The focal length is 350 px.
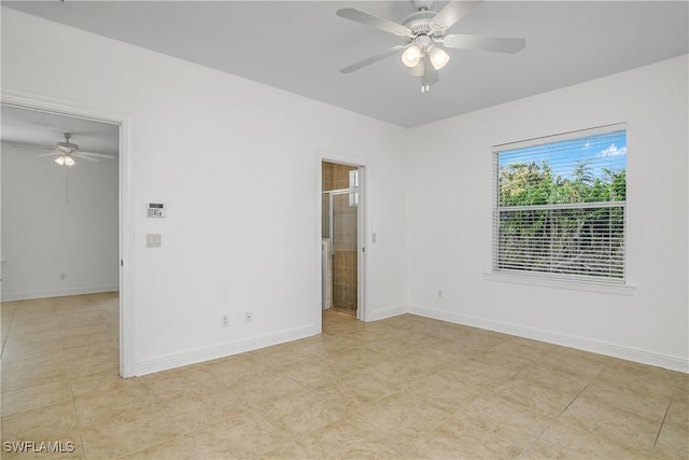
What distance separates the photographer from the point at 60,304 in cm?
584

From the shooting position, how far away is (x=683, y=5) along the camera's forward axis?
238 centimetres

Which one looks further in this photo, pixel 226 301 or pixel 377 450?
pixel 226 301

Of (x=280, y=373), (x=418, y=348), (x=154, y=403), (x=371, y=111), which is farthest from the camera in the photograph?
(x=371, y=111)

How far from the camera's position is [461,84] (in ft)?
12.1

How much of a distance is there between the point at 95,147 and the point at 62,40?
15.0 feet

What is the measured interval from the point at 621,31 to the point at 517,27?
0.82 metres

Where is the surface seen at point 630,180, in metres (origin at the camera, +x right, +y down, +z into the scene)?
(2.73, -0.47, 3.39)

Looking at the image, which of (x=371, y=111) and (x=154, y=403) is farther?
(x=371, y=111)

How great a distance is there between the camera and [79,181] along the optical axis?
22.4 feet

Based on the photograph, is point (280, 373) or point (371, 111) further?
point (371, 111)

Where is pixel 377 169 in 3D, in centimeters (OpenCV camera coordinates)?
(46, -84, 494)

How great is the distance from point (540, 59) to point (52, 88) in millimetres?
4001

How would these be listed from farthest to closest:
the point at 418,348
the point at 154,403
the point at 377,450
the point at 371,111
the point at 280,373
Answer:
the point at 371,111 → the point at 418,348 → the point at 280,373 → the point at 154,403 → the point at 377,450

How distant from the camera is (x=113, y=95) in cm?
290

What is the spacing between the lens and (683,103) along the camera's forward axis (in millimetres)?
3125

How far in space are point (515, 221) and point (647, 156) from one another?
4.50ft

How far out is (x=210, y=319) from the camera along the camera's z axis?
3385mm

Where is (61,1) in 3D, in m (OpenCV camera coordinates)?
(-1.91, -1.54, 2.39)

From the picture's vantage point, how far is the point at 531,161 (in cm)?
416

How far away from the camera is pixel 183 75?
3244mm

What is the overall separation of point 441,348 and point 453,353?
0.18 m

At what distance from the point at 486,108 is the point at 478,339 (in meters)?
2.80
